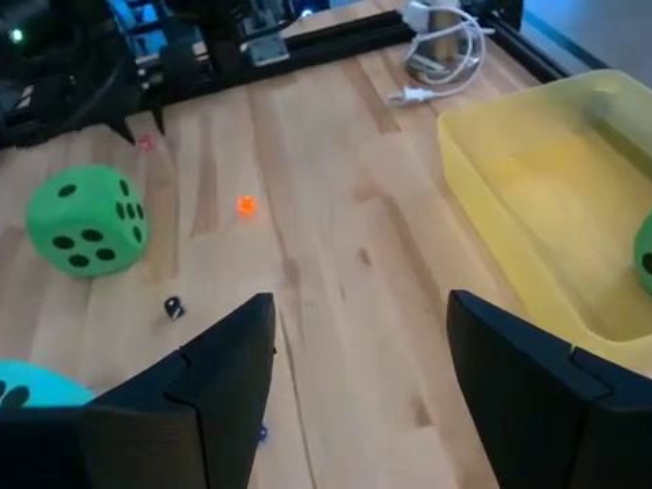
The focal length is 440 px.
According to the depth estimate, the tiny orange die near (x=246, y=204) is 46.2 centimeters from the camera.
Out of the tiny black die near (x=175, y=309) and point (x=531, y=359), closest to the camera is point (x=531, y=359).
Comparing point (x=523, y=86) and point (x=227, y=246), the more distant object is point (x=523, y=86).
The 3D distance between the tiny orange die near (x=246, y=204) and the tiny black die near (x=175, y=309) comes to 13.4 centimeters.
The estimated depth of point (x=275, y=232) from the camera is 43.5 centimeters.
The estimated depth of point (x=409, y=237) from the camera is 40.4 centimeters.
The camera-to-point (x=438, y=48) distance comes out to 55.6 centimeters.
